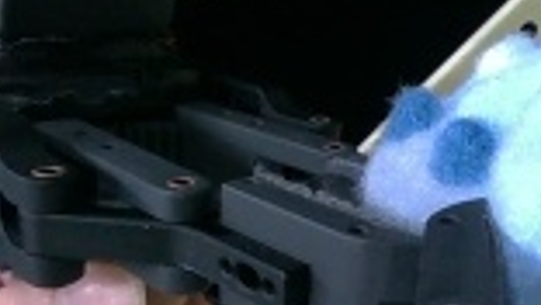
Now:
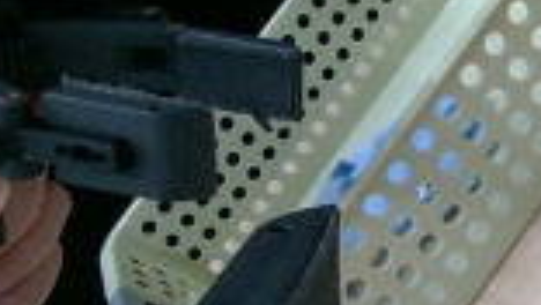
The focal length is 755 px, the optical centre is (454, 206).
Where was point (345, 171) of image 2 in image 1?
out of view
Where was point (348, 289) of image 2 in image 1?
out of view
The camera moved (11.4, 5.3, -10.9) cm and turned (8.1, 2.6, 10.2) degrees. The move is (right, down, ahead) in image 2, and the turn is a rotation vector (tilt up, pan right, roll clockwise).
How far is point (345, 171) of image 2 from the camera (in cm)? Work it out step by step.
Same point in image 1: out of view, so can't triangulate
Depth by eye ≈ 39.6 cm
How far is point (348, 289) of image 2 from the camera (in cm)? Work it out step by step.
Same point in image 1: out of view, so can't triangulate
Depth by eye ≈ 28.9 cm
